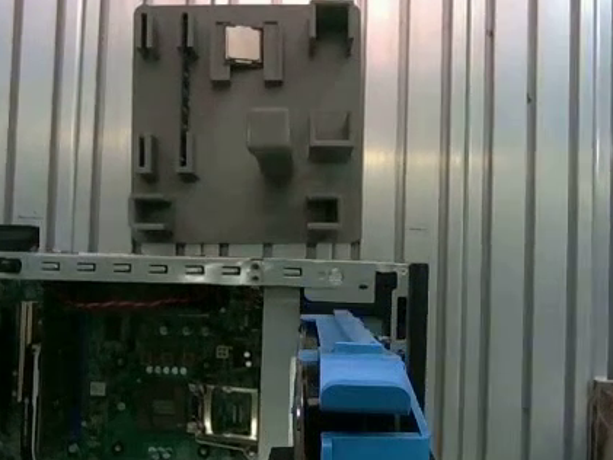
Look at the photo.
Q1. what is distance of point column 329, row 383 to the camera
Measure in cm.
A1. 11.3 centimetres

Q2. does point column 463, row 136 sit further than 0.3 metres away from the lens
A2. Yes

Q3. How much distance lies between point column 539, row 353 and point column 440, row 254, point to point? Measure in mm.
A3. 128 millimetres

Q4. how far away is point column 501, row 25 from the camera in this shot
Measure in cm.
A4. 54.4 centimetres

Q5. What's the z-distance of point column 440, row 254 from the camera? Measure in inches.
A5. 20.8 inches

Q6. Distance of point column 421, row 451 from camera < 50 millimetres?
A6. No

